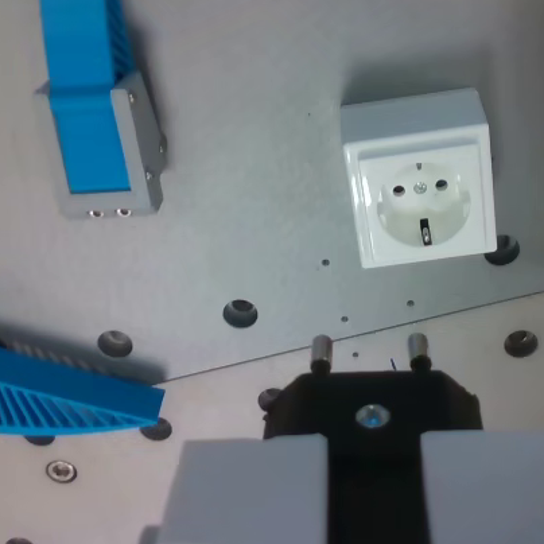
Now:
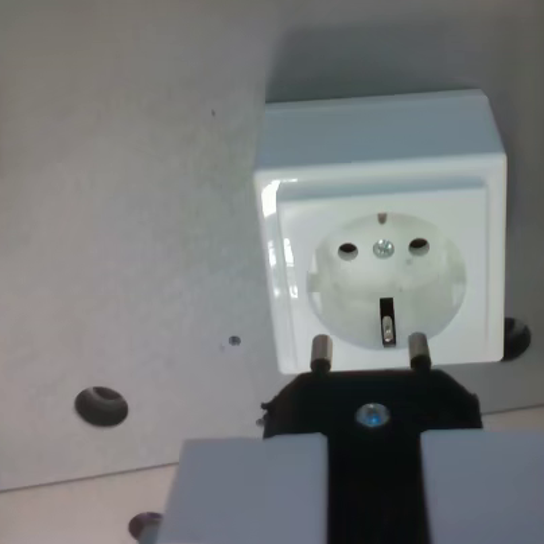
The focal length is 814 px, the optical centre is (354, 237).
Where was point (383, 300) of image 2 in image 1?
[422, 220]
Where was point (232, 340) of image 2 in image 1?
[323, 262]
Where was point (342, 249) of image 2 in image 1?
[395, 190]
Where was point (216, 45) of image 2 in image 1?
[309, 73]
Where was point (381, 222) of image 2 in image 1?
[419, 169]
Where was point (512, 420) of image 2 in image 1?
[511, 306]
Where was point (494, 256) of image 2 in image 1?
[486, 184]
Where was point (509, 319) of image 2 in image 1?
[504, 235]
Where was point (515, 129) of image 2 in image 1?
[496, 111]
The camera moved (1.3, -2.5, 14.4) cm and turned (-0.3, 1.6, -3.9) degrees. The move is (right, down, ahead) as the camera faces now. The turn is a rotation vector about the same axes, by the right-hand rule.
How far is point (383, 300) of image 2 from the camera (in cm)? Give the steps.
Same point in image 1: (422, 220)
Lens distortion: small
Corrected for the turn = (422, 220) rotated by (0.3, -1.6, 3.9) degrees = (400, 220)
Shift in y = 220 - 300 = -80 px
Pixels from centre = 220 - 237 = -17 px
Depth = (focal length * move down - pixels from centre * move ahead) / shift = (814 * (-2.5) - (-17) * 14.4) / (-80) = (-2035 - (-244.8)) / (-80) = -1790.2 / (-80) = 22.4 cm
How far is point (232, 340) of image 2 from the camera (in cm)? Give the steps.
Same point in image 1: (323, 262)
Lens distortion: small
Corrected for the turn = (323, 262) rotated by (0.3, -1.6, 3.9) degrees = (299, 255)
Shift in y = 255 - 340 = -85 px
Pixels from centre = 255 - 237 = 18 px
Depth = (focal length * move down - pixels from centre * move ahead) / shift = (814 * (-2.5) - 18 * 14.4) / (-85) = (-2035 - 259.2) / (-85) = -2294.2 / (-85) = 27.0 cm
